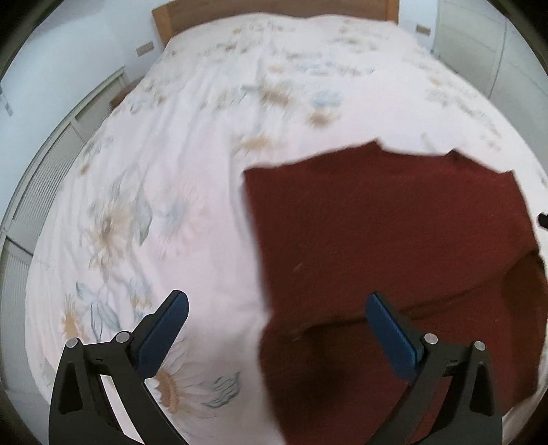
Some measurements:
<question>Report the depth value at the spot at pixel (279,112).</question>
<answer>Around 12.9 inches.</answer>
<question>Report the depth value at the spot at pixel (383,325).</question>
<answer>Around 3.3 inches.</answer>
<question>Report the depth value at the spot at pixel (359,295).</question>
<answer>Around 6.4 inches.</answer>
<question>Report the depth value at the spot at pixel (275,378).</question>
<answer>Around 5.5 inches.</answer>
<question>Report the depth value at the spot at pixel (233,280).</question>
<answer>Around 8.0 inches.</answer>
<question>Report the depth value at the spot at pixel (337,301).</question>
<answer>Around 6.3 inches.</answer>
